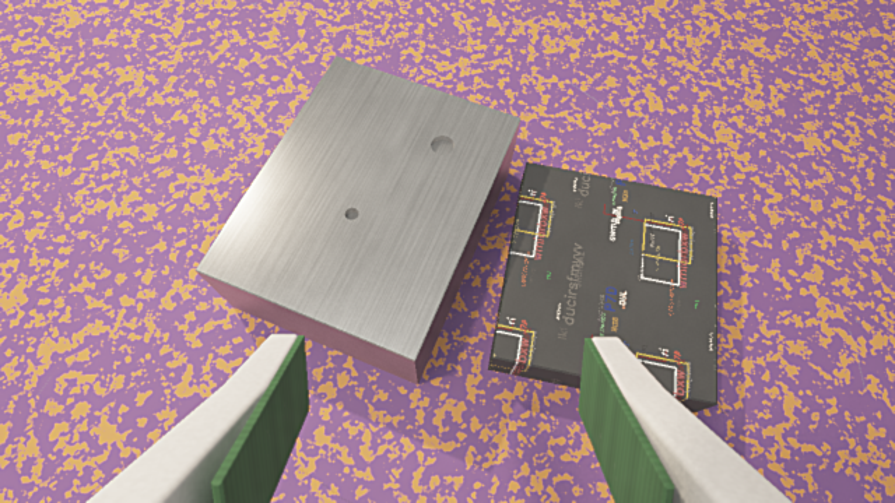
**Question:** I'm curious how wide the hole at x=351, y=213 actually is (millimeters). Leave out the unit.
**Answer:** 6

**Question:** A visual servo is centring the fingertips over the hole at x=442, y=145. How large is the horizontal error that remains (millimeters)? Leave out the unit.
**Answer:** 133

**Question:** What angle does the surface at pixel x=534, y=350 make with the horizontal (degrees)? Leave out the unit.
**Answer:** 0

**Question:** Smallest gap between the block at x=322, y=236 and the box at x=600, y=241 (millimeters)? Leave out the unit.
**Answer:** 9

